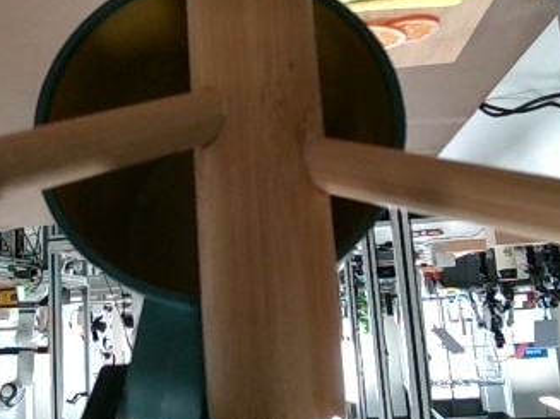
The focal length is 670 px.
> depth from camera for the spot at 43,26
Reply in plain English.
The depth is 595 mm.
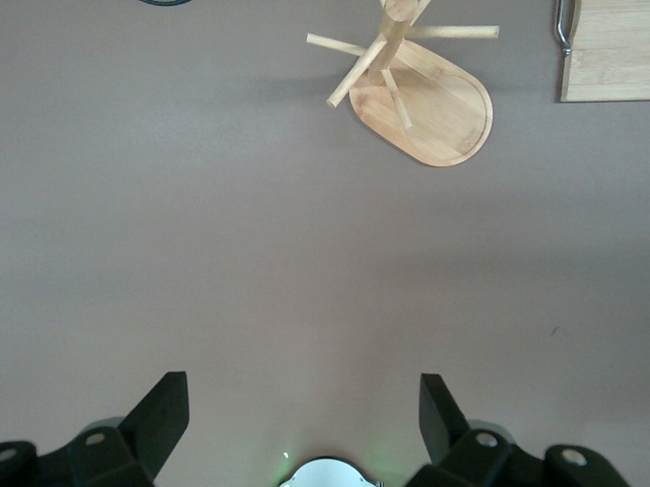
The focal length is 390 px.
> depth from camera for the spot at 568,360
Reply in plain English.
The depth is 658 mm.
